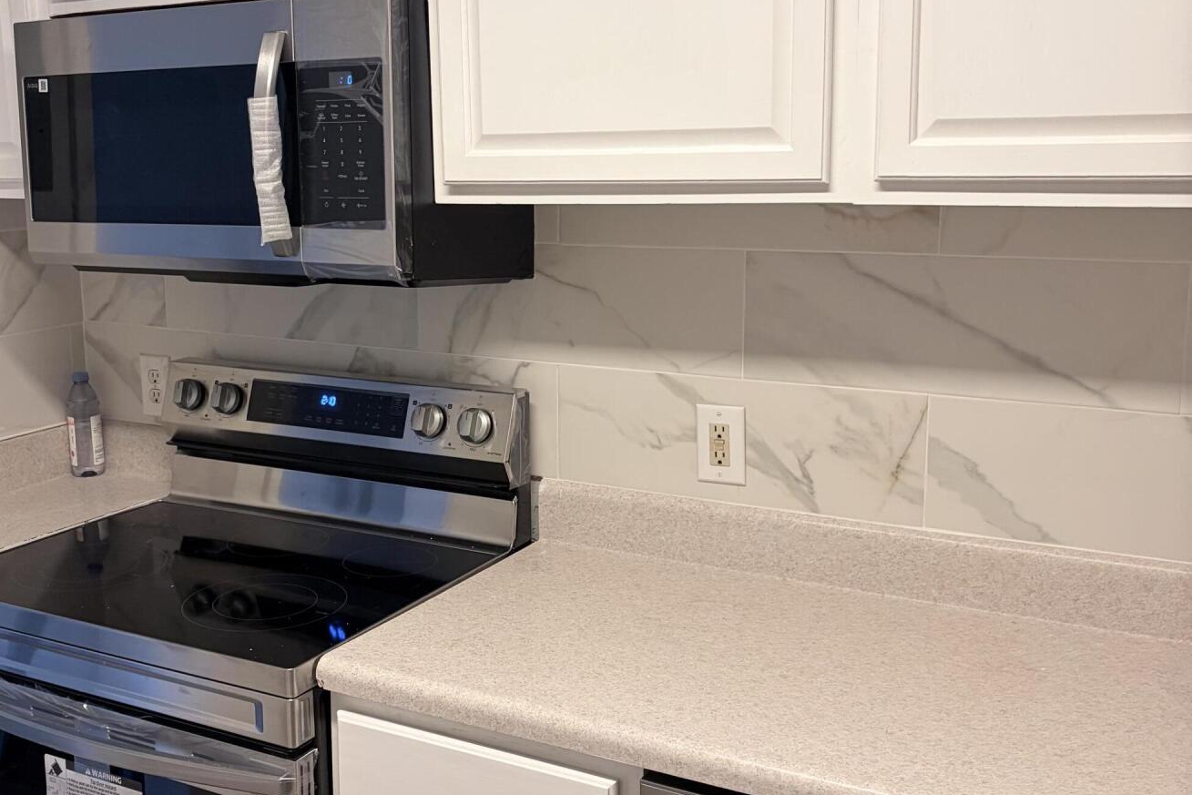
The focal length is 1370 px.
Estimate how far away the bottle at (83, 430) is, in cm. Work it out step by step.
Edges: (79, 371), (89, 477)
Actual span ≈ 21.6 cm
Apparent span = √((89 - 79)² + (477 - 371)²) = 106 px
Distance from the camera = focal length × actual span / apparent span = 1370 × 21.6 / 106 = 279.2 cm
